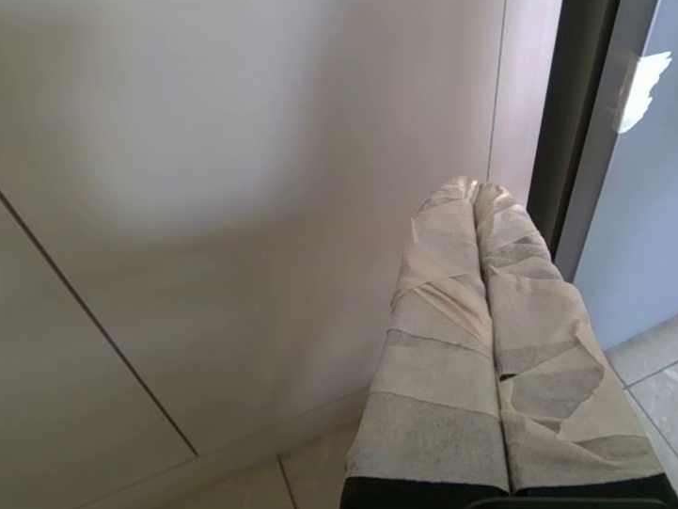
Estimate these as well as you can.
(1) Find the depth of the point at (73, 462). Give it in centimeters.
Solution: 88.9 cm
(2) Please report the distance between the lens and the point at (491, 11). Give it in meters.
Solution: 0.561 m
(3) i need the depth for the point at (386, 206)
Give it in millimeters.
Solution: 714 mm
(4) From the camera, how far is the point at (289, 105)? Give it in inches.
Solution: 22.2 in
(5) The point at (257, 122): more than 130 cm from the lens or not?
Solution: no
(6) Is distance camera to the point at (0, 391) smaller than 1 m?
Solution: yes
